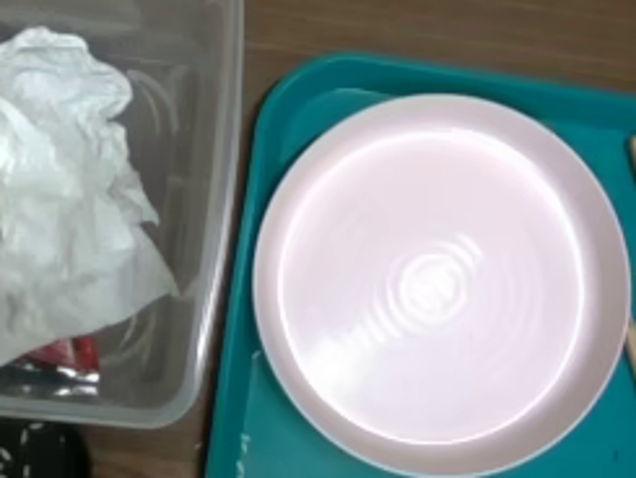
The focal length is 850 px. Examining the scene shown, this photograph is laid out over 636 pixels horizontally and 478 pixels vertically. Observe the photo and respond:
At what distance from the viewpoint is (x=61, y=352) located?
380 mm

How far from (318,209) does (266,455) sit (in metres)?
0.125

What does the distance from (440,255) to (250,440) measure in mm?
133

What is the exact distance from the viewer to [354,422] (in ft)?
1.362

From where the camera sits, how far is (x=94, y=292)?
377 mm

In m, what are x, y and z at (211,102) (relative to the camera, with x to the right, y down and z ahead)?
(-0.046, -0.057, 0.362)

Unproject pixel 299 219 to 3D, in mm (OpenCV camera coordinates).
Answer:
(-10, -9, 422)

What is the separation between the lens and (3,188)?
1.183ft

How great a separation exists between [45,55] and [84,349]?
0.455ft

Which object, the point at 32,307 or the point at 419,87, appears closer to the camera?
the point at 32,307

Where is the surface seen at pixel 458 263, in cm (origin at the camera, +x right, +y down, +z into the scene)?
(6.9, 1.3, 43.7)

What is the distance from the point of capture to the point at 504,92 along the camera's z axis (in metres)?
0.450

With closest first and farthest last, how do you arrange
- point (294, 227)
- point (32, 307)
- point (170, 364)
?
point (32, 307) < point (170, 364) < point (294, 227)

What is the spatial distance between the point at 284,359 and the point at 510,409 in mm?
118

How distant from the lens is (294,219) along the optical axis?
16.55 inches

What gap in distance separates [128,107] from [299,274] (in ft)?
0.390

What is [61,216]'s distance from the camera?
0.369 meters

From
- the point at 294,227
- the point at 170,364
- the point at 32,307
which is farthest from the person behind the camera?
the point at 294,227

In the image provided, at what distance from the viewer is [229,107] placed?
327 mm

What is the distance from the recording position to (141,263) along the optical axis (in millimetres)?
387

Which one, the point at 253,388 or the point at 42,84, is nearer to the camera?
the point at 42,84

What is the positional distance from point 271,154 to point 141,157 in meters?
0.065

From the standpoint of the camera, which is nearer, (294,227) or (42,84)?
(42,84)
